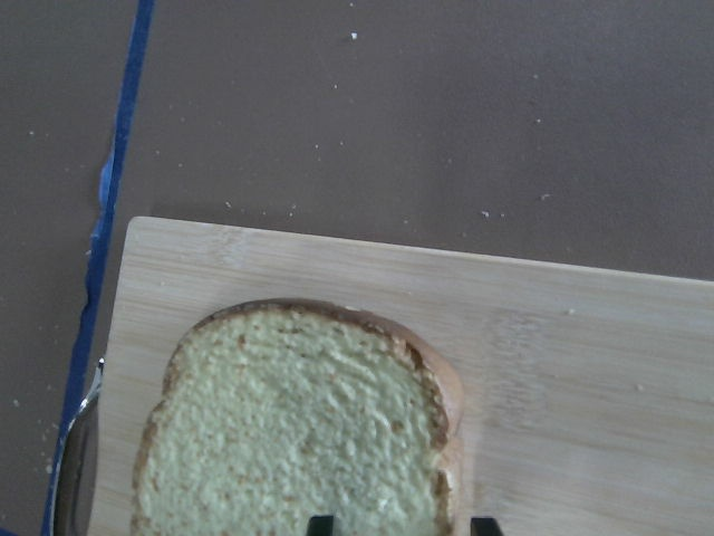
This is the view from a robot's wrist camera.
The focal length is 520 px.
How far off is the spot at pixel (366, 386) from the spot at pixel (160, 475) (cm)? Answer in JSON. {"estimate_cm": 8}
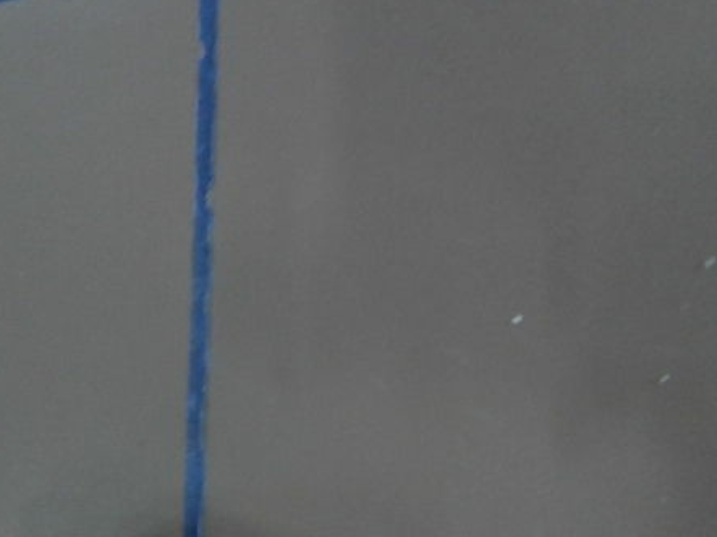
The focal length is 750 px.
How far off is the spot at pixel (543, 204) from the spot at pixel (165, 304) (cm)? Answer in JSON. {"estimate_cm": 16}
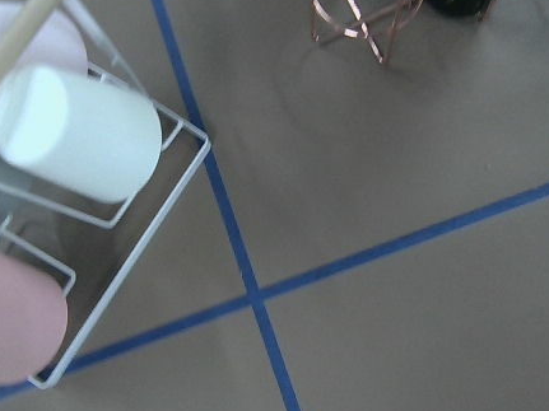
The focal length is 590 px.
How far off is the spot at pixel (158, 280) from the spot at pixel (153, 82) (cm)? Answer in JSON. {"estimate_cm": 17}
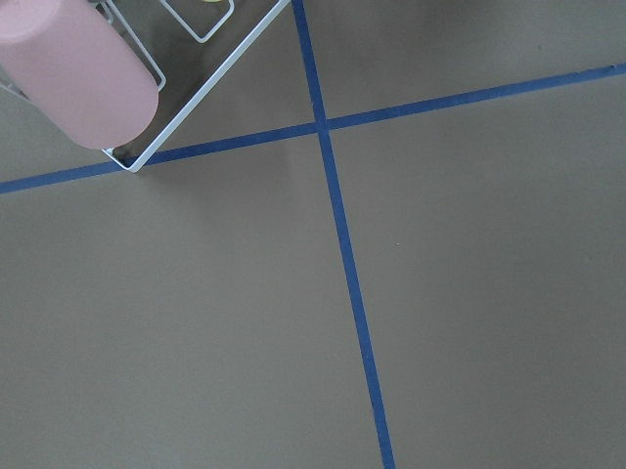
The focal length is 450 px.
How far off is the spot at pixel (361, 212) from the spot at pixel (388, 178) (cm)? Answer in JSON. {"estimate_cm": 4}
